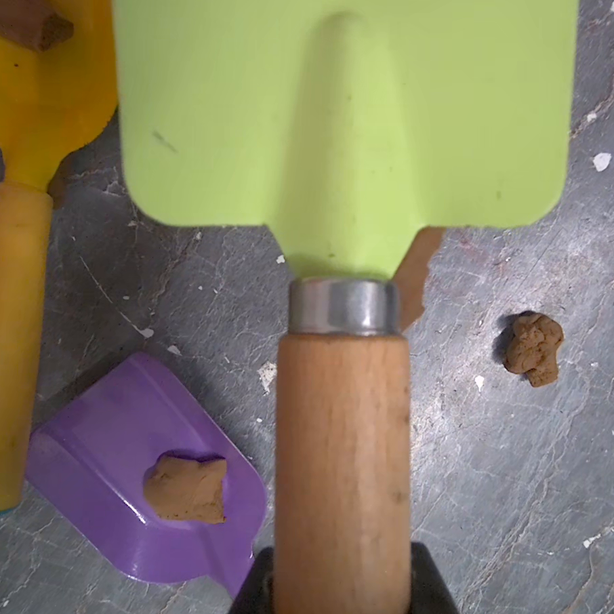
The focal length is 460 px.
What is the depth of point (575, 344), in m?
0.194
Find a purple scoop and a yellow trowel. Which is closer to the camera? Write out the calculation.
Purple scoop: at (143, 472), depth ≈ 18.3 cm
Yellow trowel: at (11, 72), depth ≈ 16.0 cm
Compare the depths: 16.0 < 18.3
Answer: yellow trowel
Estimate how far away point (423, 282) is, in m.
0.186
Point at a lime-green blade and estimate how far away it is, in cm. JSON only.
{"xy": [347, 87], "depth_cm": 6.8}
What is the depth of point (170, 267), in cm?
17.9
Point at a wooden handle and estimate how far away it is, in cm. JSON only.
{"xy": [339, 438], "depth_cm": 6.3}
